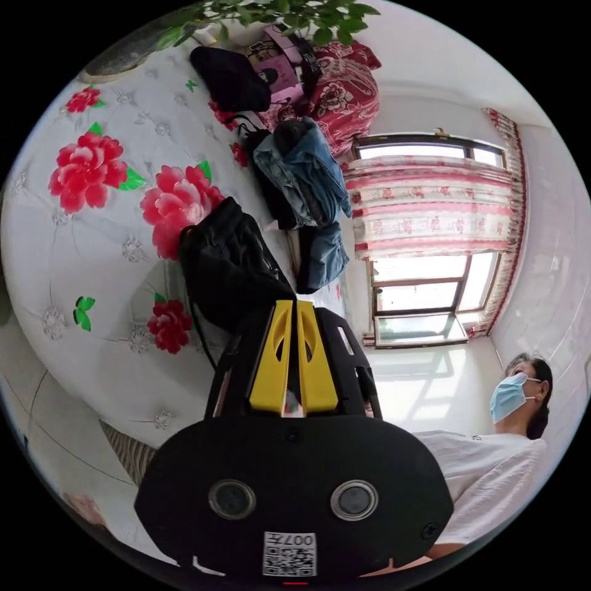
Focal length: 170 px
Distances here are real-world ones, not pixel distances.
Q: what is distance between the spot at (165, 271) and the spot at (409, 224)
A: Approximately 190 centimetres
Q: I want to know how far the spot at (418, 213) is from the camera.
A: Approximately 132 centimetres
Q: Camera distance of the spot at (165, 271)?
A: Approximately 20 centimetres
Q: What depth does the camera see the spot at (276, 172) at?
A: Approximately 37 centimetres
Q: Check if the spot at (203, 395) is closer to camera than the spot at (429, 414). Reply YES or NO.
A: YES
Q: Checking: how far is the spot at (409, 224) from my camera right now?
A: Approximately 141 centimetres
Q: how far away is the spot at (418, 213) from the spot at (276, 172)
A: Approximately 163 centimetres
